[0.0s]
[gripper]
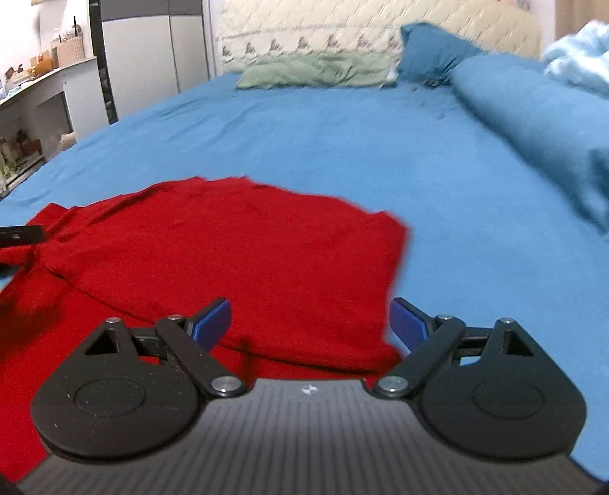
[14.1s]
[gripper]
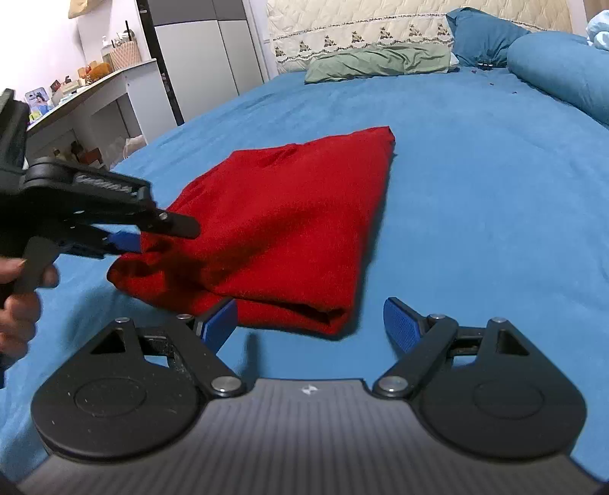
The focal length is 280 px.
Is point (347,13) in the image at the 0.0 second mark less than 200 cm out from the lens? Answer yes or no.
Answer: yes
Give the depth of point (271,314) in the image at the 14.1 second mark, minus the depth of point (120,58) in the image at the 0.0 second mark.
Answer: -65.2 cm
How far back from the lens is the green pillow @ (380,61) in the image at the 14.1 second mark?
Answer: 88.8 cm
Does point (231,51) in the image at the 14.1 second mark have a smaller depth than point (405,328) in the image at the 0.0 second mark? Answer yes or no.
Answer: no
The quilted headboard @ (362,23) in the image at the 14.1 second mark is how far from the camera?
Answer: 105.6 cm
